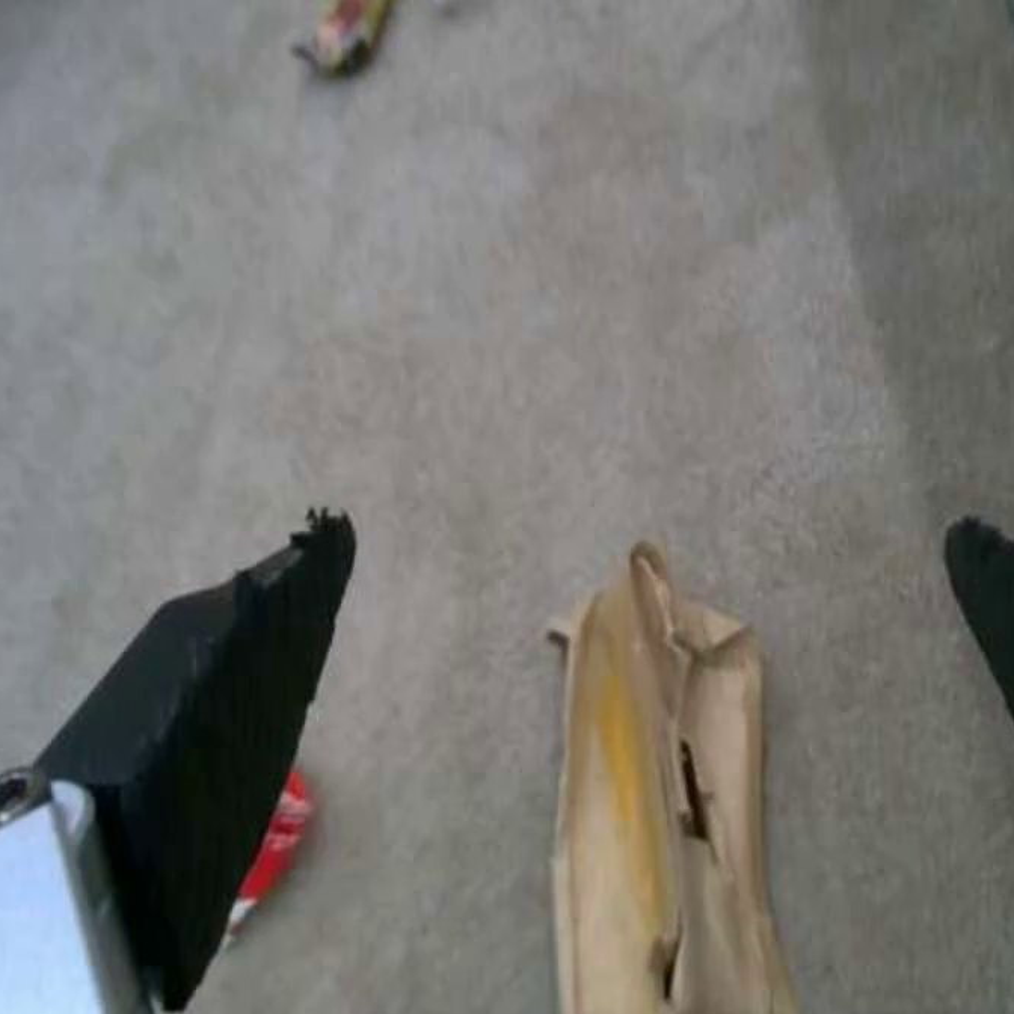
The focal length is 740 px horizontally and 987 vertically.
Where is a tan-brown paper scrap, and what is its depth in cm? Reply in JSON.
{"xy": [663, 798], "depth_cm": 26.1}
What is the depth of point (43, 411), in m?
0.53
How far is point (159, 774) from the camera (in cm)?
7.0
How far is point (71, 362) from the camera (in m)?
0.55
